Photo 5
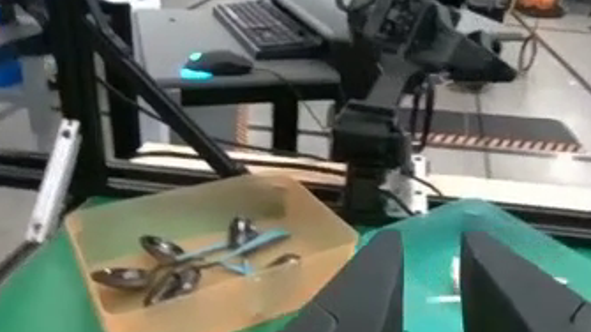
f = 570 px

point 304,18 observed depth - 122 centimeters
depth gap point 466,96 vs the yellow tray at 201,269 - 299 centimeters
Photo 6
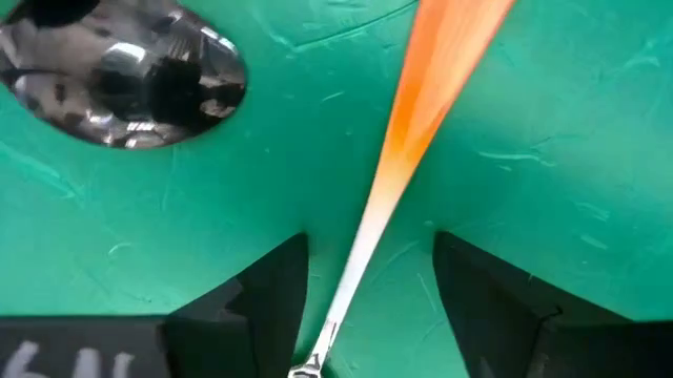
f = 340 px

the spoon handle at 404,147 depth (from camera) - 10 centimeters
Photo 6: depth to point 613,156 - 10 centimeters
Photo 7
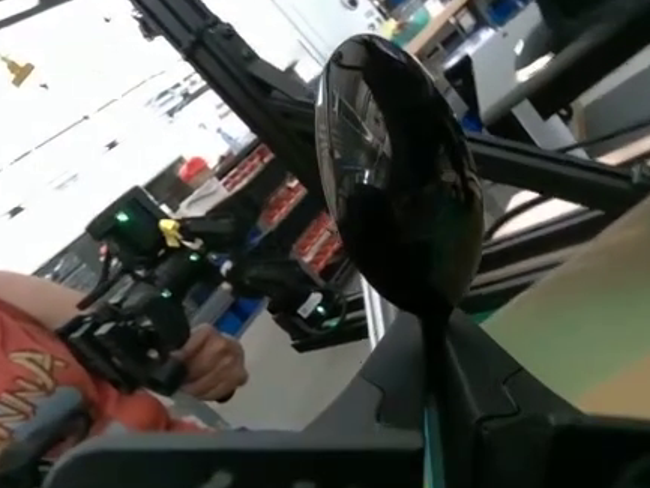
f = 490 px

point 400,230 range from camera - 9 centimeters
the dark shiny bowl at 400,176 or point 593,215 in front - the dark shiny bowl at 400,176
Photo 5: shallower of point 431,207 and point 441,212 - point 441,212
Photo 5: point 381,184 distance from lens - 75 centimeters
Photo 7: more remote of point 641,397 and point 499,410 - point 641,397
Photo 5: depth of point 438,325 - 54 centimeters
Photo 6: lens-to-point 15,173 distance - 10 centimeters
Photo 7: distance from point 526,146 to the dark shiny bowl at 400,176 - 23 centimeters
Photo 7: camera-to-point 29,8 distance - 257 centimeters
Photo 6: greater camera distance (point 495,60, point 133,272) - point 133,272
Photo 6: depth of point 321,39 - 9 centimeters
